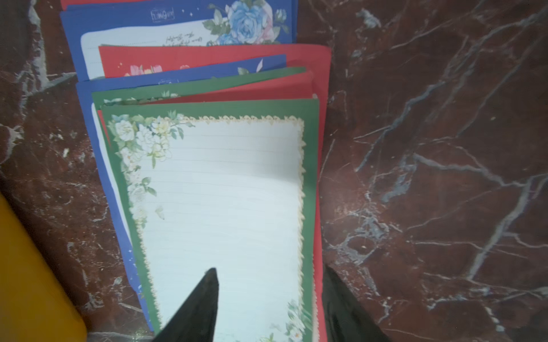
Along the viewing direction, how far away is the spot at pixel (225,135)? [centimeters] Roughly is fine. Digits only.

15

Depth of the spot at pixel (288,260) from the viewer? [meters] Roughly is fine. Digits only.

0.17

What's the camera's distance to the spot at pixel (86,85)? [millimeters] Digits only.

154

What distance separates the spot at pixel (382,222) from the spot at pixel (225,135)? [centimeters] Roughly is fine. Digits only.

14

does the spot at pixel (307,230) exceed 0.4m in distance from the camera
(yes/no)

no

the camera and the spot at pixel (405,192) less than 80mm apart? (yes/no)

no

